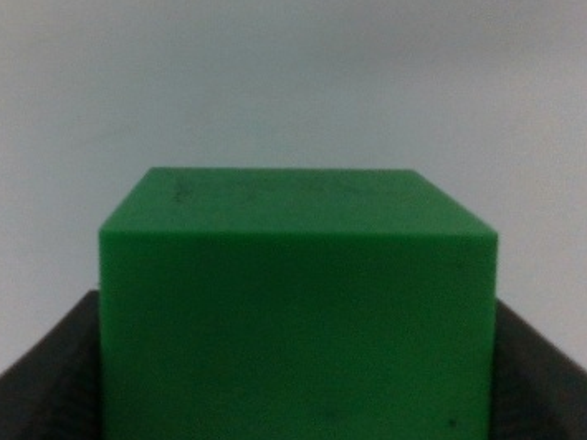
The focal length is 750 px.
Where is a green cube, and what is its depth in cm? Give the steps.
Location: (298, 280)
Edge pixels: (101, 312), (493, 312)
Span in the image = 493 - 101 = 392 px
Real span: about 5.2 cm
Depth = focal length * real span / span in the image = 750 * 5.2 / 392 = 9.9 cm
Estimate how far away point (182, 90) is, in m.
0.199
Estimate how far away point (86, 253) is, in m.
0.206
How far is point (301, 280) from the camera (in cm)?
9.7
